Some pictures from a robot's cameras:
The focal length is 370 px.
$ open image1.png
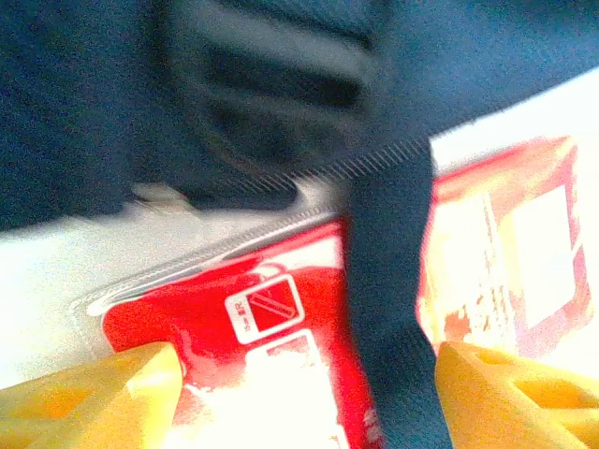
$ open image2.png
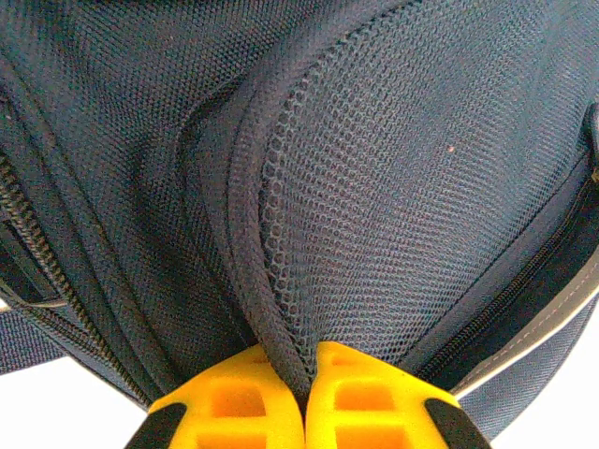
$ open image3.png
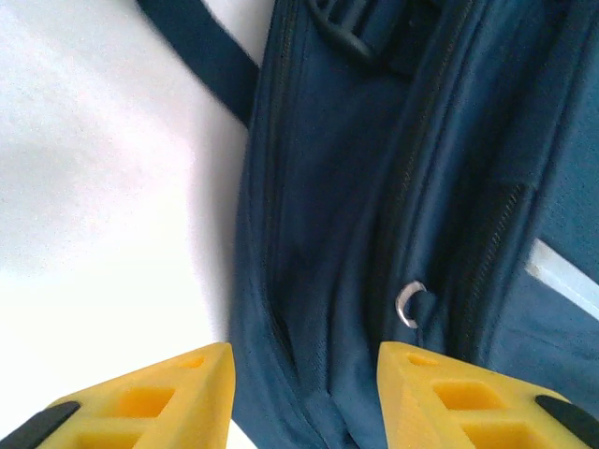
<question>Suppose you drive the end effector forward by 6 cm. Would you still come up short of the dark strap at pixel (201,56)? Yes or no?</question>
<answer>yes</answer>
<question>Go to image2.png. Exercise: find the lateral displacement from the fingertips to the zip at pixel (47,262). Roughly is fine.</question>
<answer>left 5 cm</answer>
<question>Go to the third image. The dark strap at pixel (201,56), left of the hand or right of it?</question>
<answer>left</answer>
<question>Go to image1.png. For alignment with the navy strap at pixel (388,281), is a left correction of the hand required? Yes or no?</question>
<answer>no</answer>
